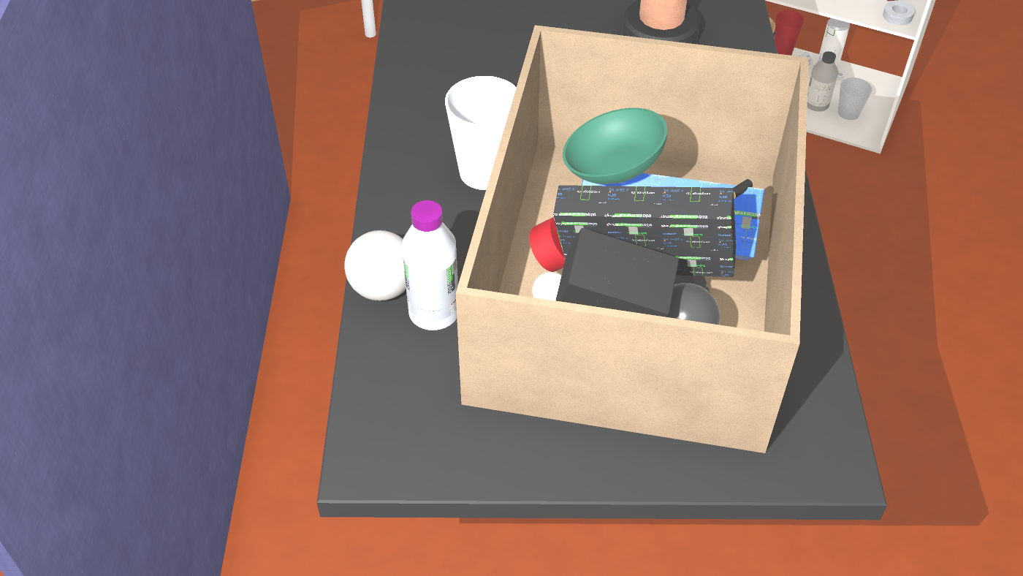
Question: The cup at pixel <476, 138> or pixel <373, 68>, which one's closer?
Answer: the cup at pixel <476, 138>

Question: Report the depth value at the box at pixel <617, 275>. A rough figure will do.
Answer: 3 feet

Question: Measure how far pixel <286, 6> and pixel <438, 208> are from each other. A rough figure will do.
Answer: 7 feet

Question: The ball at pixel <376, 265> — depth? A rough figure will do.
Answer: 4 feet

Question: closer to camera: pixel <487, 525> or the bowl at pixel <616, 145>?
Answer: the bowl at pixel <616, 145>

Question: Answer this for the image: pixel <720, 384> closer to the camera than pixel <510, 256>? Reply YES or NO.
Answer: YES

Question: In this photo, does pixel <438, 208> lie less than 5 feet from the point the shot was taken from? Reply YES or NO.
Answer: YES

